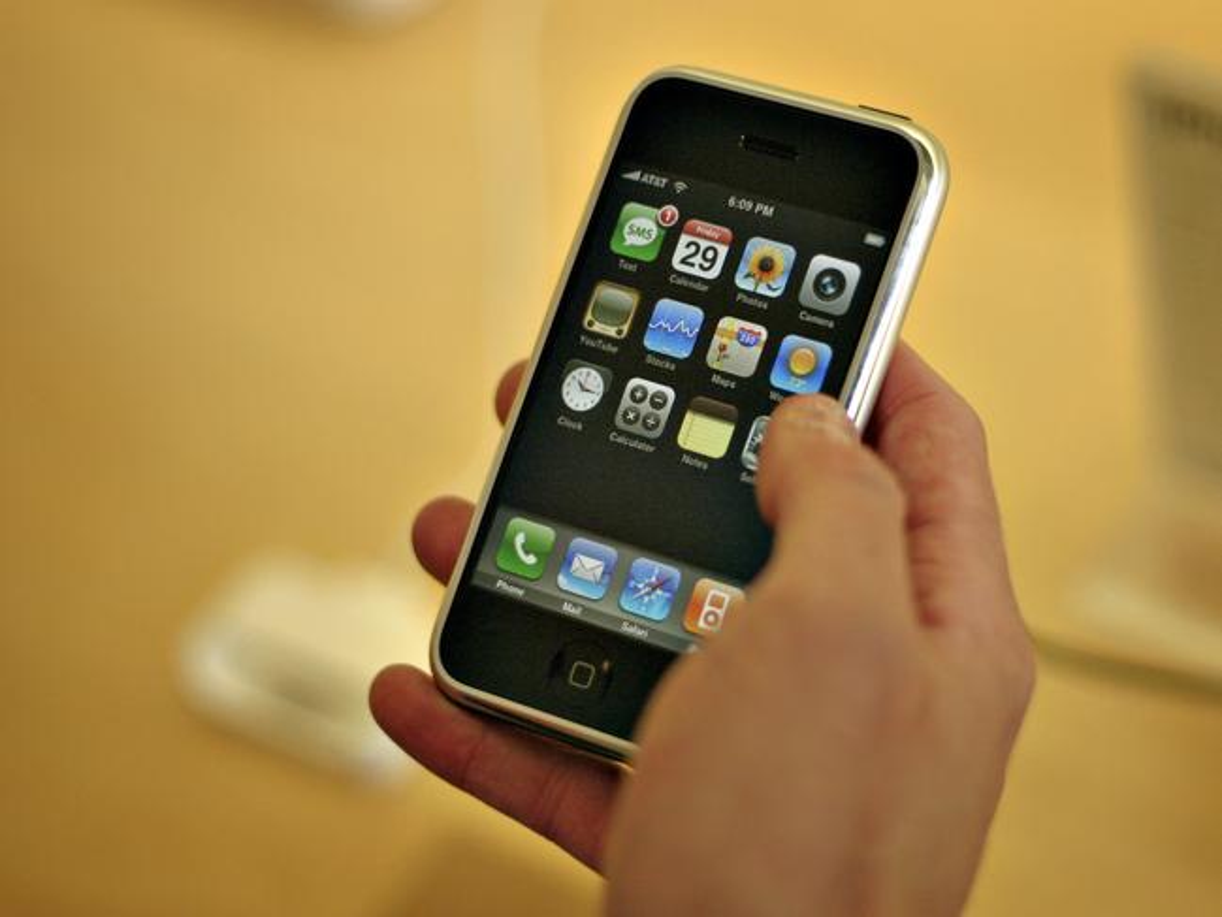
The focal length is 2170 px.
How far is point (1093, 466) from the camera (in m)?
0.486
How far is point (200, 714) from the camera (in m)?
0.438
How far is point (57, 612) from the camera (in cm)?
44.9
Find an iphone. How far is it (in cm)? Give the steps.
Pixel: (680, 392)
Endpoints: (511, 720), (827, 104)
Apparent span = √((827 − 511)² + (720 − 104)²) = 692 px
Physical span ≈ 11.4 cm
Depth = focal length × physical span / apparent span = 2170 × 11.4 / 692 = 35.7 cm
